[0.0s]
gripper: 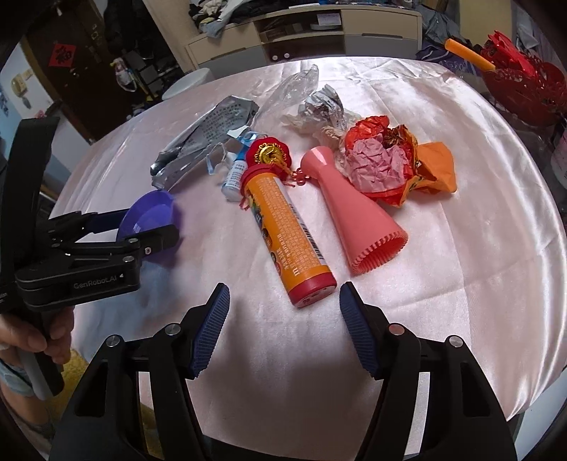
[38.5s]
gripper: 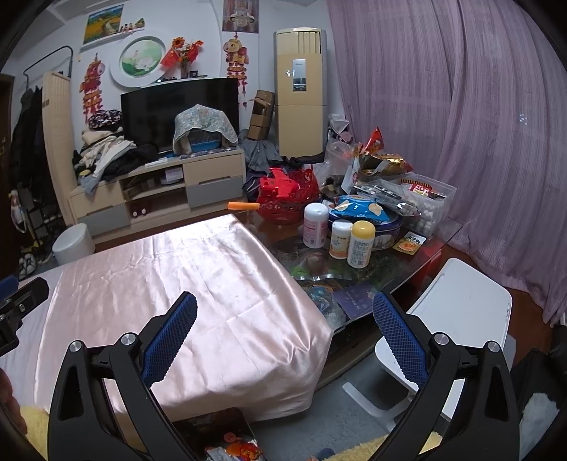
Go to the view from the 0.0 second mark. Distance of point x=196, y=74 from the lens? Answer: 98.5 cm
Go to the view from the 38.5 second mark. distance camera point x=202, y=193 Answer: 159.5 cm
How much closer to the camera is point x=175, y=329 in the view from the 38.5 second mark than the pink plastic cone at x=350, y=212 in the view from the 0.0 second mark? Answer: 3.3 cm
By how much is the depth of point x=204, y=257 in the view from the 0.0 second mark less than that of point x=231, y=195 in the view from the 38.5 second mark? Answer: 155.6 cm
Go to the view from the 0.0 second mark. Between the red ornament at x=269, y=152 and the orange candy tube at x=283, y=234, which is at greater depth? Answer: The red ornament
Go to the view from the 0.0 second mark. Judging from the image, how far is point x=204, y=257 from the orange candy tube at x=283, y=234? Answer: 7.3 cm
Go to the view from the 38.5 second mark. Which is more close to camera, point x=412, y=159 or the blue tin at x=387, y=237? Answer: The blue tin at x=387, y=237
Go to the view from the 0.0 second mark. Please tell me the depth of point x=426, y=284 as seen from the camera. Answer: 11.1 cm
